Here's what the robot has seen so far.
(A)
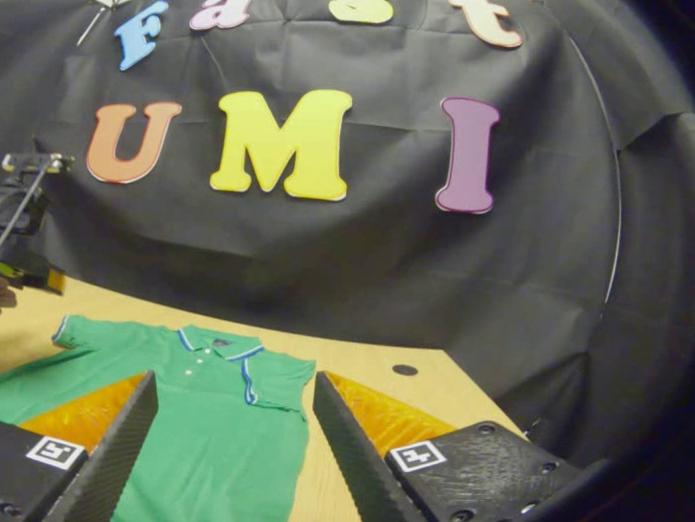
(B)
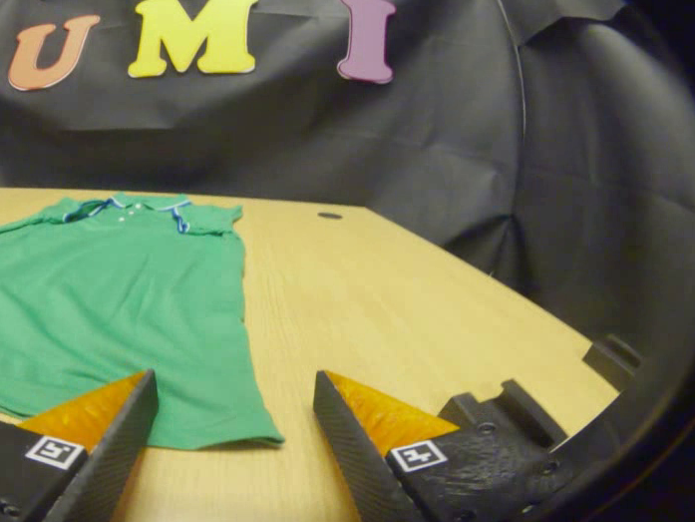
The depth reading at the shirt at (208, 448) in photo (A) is 28.7 centimetres.
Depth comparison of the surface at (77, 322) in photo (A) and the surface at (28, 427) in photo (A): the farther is the surface at (77, 322) in photo (A).
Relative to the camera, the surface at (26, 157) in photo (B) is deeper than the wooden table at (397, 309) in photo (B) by 17.1 centimetres.
